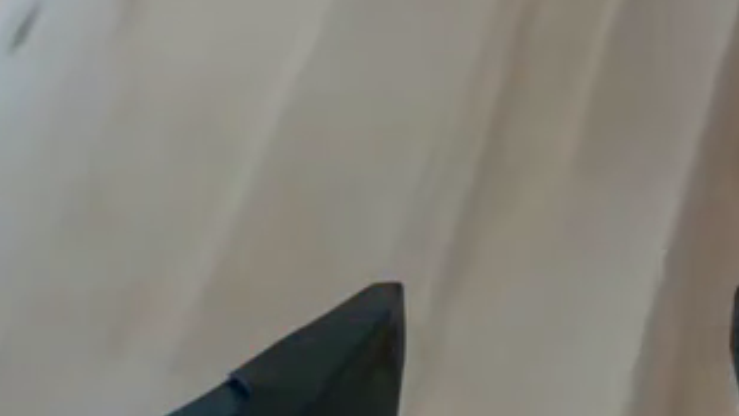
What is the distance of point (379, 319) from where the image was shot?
9.2 centimetres

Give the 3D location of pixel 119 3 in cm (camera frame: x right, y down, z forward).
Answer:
(-7.4, -6.2, 24.8)

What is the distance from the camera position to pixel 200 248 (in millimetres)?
241

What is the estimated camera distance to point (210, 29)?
9.84 inches

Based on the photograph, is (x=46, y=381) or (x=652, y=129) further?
(x=652, y=129)

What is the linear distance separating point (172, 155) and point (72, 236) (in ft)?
0.116

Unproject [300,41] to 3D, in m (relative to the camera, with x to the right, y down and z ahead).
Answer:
(-0.021, -0.053, 0.252)

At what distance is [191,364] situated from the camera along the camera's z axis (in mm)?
236

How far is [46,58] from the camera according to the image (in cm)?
24.4

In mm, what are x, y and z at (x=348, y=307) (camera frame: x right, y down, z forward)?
(-2, 12, 98)

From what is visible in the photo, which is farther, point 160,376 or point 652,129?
point 652,129

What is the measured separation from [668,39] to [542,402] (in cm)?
13.6

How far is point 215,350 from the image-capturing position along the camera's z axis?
23.7 centimetres

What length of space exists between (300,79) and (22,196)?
8.5 cm

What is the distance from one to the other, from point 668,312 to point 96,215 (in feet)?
0.598

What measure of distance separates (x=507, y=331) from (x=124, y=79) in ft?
0.459

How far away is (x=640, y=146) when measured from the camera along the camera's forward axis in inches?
10.13

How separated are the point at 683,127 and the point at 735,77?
0.030 m

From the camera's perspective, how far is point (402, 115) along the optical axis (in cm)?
25.2

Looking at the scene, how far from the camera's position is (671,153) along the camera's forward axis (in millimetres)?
258
